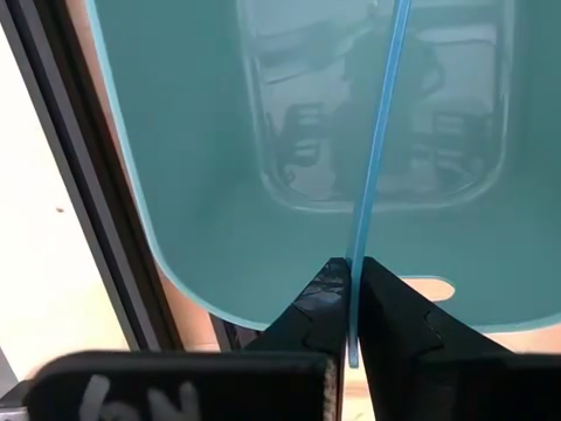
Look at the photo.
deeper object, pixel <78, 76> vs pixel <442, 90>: Pixel <78, 76>
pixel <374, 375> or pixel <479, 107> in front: Pixel <374, 375>
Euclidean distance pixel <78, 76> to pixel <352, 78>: 13.0 centimeters
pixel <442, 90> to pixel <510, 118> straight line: 3.1 centimeters
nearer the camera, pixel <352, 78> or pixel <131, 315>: Pixel <352, 78>
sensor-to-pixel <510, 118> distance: 15.3 centimeters
